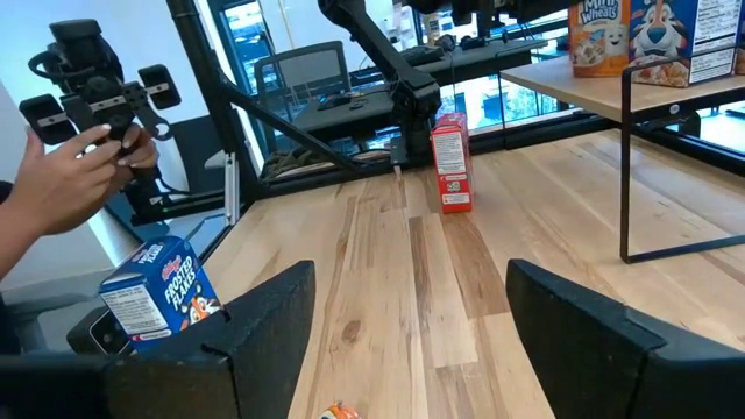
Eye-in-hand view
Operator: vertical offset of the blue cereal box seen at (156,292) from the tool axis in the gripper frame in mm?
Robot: 109 down
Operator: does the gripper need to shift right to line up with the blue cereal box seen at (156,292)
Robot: no
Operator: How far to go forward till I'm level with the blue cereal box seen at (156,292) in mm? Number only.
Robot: 157
